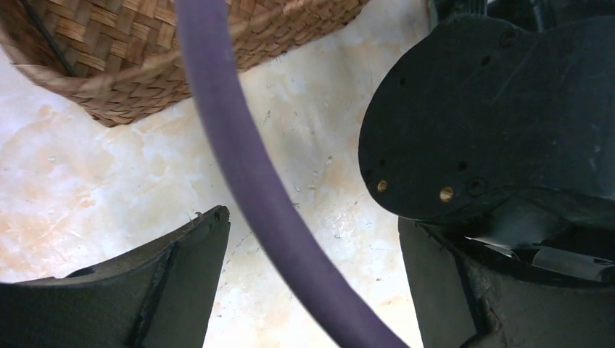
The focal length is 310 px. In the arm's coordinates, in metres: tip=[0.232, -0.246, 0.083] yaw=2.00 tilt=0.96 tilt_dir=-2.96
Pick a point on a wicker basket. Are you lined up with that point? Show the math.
Wicker basket: pixel (112, 38)
Going straight down, the gripper lands at: (279, 206)
Offset right in the image ≈ -0.101 m
Offset up in the image ≈ 0.096 m
Image right, in the arm's axes = (cos(yaw), sin(yaw)) = (cos(2.00), sin(2.00)) = (-0.416, 0.909)
Image up, in the arm's axes = (-sin(yaw), cos(yaw)) = (-0.909, -0.416)
Move = offset right · image right + offset up · image up = -0.101 · (-0.416, 0.909) + 0.096 · (-0.909, -0.416) = (-0.045, -0.132) m
New position = tip + move = (0.232, -0.246) + (-0.045, -0.132) = (0.187, -0.378) m
Length of the move = √((-0.045)² + (-0.132)²) = 0.139 m
Lined up (within 0.02 m)? 0.139 ≥ 0.02, so no
